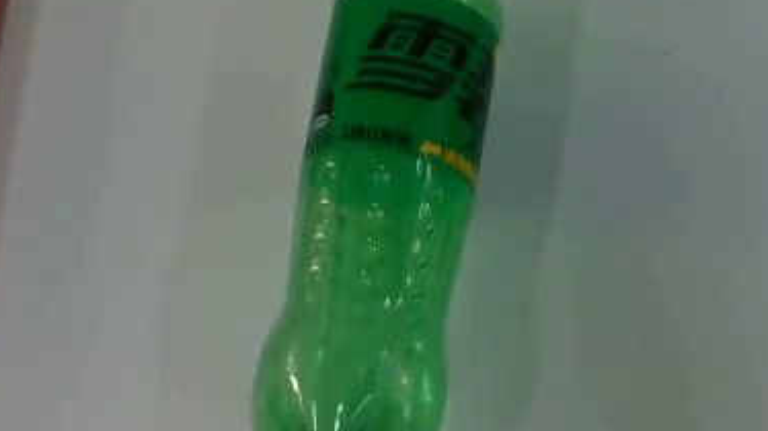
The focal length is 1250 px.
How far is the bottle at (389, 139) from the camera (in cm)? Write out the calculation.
Real span ≈ 5.8 cm
Edge pixels: (309, 127), (480, 153)
Apparent span = sqrt((480 - 309)^2 + (153 - 127)^2) = 173 px
Distance from the camera = focal length * real span / apparent span = 1250 * 5.8 / 173 = 41.9 cm
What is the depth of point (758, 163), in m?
0.46
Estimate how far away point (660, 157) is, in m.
0.46
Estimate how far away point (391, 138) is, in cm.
40.5
